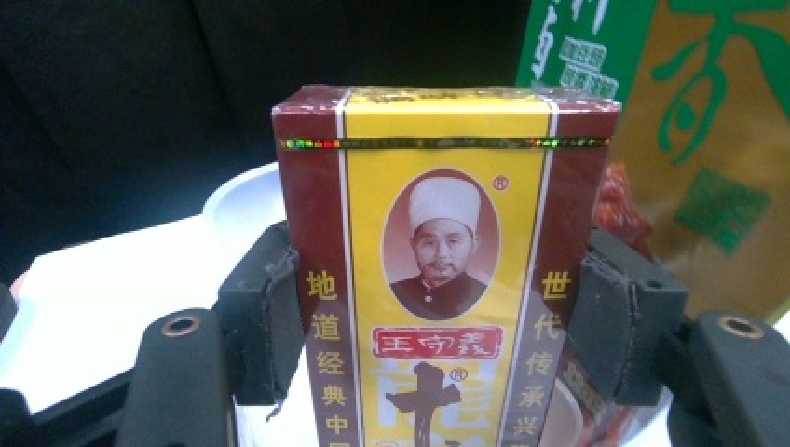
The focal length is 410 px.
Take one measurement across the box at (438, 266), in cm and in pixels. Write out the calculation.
Actual size: about 5.2 cm
Opposite edges: (300, 266), (578, 266)
Size in the image = 578 - 300 = 278 px
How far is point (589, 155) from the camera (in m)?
0.067
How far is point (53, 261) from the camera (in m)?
0.298
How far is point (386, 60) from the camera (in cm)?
112.5
